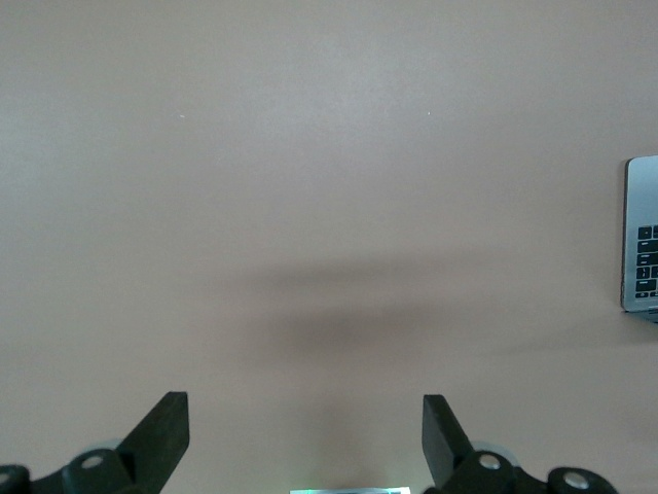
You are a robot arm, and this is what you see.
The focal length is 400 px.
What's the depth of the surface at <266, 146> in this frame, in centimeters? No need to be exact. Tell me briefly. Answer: Somewhere near 53 centimeters.
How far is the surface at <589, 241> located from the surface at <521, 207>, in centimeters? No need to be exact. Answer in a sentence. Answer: I get 11 centimeters.
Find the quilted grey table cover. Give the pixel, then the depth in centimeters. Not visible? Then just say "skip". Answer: skip
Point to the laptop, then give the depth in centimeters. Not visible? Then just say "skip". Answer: <642, 238>, 53 centimeters
